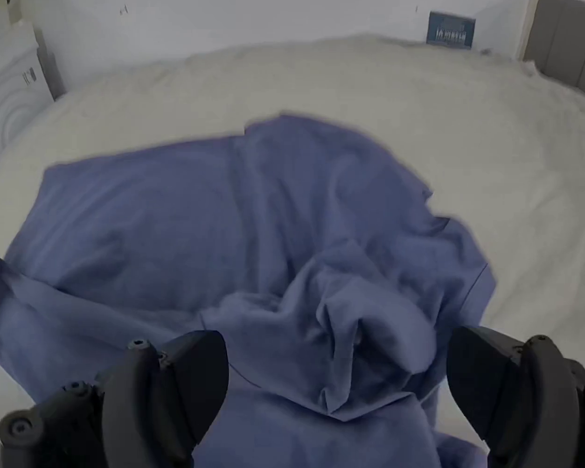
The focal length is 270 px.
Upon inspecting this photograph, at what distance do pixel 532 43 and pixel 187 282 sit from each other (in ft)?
3.57

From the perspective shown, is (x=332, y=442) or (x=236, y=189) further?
(x=236, y=189)

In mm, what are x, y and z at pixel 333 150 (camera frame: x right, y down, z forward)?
(35, -74, 226)

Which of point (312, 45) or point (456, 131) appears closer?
point (456, 131)

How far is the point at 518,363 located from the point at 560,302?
0.20 m

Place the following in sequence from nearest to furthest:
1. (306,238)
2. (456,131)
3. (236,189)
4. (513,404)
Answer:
(513,404), (306,238), (236,189), (456,131)

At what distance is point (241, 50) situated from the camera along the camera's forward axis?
0.68m

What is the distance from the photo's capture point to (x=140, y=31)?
0.79m

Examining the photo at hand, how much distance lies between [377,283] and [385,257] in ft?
0.08

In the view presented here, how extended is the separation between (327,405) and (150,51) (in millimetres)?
1285

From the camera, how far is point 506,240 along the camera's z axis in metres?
0.19

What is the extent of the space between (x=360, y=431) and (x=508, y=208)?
0.25 metres

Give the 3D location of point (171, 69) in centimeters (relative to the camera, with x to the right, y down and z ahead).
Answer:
(-39.4, -48.5, 66.6)

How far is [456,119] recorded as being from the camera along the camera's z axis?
0.31m

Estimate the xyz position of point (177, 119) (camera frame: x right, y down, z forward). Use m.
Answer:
(-0.203, -0.187, 0.403)

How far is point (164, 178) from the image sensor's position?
298mm

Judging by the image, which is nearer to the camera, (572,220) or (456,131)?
(572,220)

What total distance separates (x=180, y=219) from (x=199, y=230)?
3.0 centimetres

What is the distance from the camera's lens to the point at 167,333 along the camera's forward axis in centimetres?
19.5

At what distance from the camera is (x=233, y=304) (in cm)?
18.6

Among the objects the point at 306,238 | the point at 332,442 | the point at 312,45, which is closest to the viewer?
the point at 332,442

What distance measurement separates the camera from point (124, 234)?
0.841 ft

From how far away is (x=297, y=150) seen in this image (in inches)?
9.27
